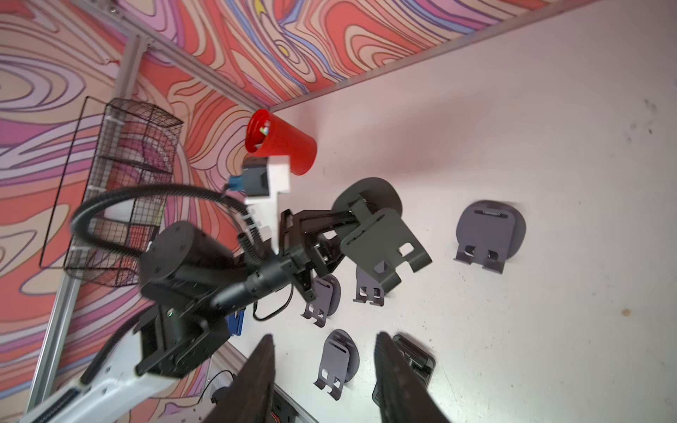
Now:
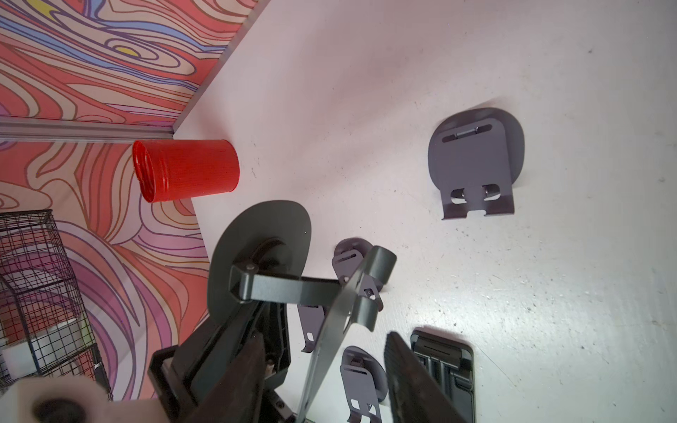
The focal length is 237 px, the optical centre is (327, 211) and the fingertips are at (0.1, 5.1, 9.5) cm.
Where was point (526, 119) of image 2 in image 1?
[530, 224]
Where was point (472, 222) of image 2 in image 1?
[471, 272]
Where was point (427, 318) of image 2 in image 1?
[411, 329]
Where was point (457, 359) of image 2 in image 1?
[422, 363]
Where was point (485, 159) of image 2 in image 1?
[495, 234]
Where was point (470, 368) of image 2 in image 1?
[429, 374]
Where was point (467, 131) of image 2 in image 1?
[491, 213]
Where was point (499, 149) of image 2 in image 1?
[506, 232]
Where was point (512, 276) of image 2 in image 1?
[484, 319]
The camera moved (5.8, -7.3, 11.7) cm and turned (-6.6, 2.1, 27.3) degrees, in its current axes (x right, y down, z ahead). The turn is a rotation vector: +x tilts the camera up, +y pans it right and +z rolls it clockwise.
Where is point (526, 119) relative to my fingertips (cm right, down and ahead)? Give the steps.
Match in image 1: (530, 224)
Lens distortion: small
Corrected for the turn = (530, 224) rotated by (6.6, -2.1, -27.3) degrees = (497, 106)
Disparity in x = 497 - 526 = -29 px
Pixels from centre = 497 - 327 = 170 px
Depth = (focal length · move right - pixels from centre · move ahead) / disparity = (237 · 5.8 - 170 · 11.7) / (-29) = (1374.6 - 1989) / (-29) = -614.4 / (-29) = 21.2 cm
Right of the camera ≈ 17.9 cm
Down from the camera ≈ -7.6 cm
From the fingertips = (right, down, depth) - fingertips = (17.9, -7.6, 21.2) - (0.1, 5.1, 9.5) = (17.8, -12.7, 11.7) cm
If I closed now, would that point be between the fingertips? no
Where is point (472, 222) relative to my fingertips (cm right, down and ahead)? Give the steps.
Match in image 1: (471, 272)
Lens distortion: small, but non-square pixels can throw off triangulation
Depth ≈ 25.9 cm
Right of the camera = (x - centre x) · depth / focal length = (472 - 327) · 25.9 / 237 = 15.8 cm
Down from the camera = (y - centre y) · depth / focal length = (222 - 211) · 25.9 / 237 = 1.2 cm
From the fingertips = (right, down, depth) - fingertips = (15.8, 1.2, 25.9) - (0.1, 5.1, 9.5) = (15.7, -3.9, 16.4) cm
If I closed now, would that point be between the fingertips? no
